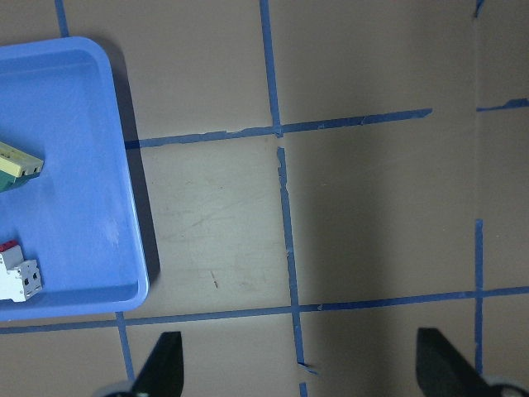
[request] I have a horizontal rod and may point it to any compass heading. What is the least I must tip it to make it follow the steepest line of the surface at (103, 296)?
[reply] 71°
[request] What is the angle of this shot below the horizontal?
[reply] 78°
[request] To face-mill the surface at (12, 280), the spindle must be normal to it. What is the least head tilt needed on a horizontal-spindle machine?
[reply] 80°
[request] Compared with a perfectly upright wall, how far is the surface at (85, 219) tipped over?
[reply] 90°
